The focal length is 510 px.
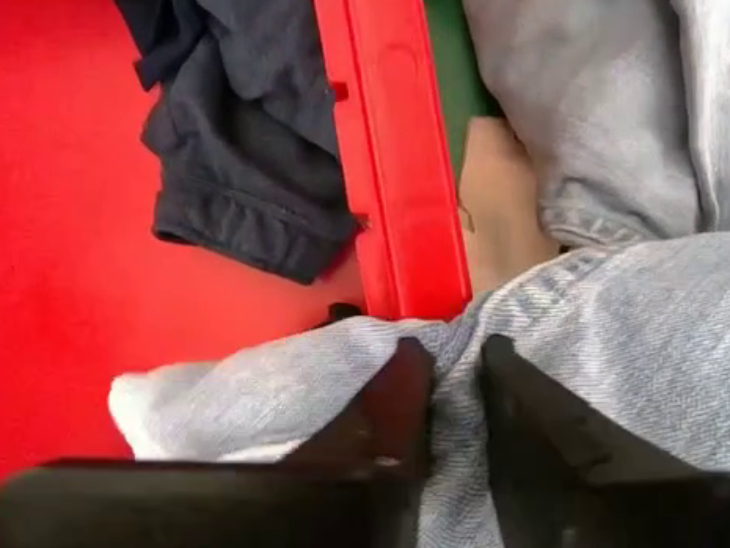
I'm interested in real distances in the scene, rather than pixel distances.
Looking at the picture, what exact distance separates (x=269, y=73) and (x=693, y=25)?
20.8 centimetres

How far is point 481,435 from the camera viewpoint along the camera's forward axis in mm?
95

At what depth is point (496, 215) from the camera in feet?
0.994

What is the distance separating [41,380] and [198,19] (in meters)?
0.253

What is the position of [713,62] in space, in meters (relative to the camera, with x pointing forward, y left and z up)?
(0.209, -0.150, 0.091)

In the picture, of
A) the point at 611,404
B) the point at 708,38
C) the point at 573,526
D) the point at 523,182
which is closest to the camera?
the point at 573,526

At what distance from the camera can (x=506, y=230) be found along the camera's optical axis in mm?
302

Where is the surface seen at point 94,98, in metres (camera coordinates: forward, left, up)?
(0.335, 0.174, 0.113)

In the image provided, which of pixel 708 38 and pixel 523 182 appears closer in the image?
pixel 708 38

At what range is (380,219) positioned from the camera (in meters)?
0.122

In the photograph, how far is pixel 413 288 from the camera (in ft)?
0.395

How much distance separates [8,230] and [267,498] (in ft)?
1.271

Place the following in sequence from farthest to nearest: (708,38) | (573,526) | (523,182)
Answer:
(523,182) → (708,38) → (573,526)

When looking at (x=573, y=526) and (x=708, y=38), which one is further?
(x=708, y=38)

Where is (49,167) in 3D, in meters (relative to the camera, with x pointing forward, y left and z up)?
(0.341, 0.206, 0.070)

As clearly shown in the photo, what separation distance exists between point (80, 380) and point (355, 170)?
302 millimetres

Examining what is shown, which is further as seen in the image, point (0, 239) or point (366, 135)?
point (0, 239)

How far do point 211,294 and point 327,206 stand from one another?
0.314 feet

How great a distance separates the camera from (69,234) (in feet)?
1.119

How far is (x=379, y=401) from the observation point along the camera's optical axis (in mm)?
75

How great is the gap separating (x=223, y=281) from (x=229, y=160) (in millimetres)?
80

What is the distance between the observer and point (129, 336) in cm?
33.9

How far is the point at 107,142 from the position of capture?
1.102 feet
